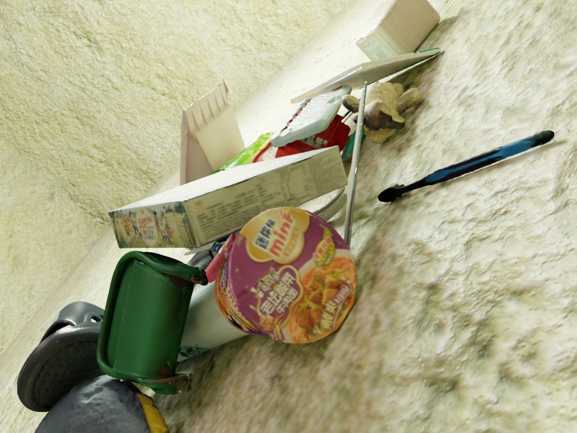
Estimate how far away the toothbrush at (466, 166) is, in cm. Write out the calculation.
Edge pixels: (378, 198), (553, 133)
True size across the line of sight ~ 16.5 cm
Size in pixels = sqrt((553 - 378)**2 + (198 - 133)**2) = 187 px
Focal length ~ 550 px
Distance = focal length * true size / size in pixels = 550 * 16.5 / 187 = 48.5 cm
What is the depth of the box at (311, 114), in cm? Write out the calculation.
Edge pixels: (272, 136), (348, 135)
True size across the line of sight ~ 10.5 cm
Size in pixels = sqrt((348 - 272)**2 + (136 - 135)**2) = 76 px
Distance = focal length * true size / size in pixels = 550 * 10.5 / 76 = 76.0 cm
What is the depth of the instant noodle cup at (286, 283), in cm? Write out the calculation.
Edge pixels: (214, 281), (356, 280)
True size across the line of sight ~ 12.4 cm
Size in pixels = sqrt((356 - 214)**2 + (281 - 280)**2) = 142 px
Distance = focal length * true size / size in pixels = 550 * 12.4 / 142 = 48.0 cm
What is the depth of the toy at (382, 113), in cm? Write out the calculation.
Edge pixels: (364, 131), (419, 90)
True size across the line of sight ~ 9.2 cm
Size in pixels = sqrt((419 - 364)**2 + (131 - 90)**2) = 69 px
Distance = focal length * true size / size in pixels = 550 * 9.2 / 69 = 73.3 cm
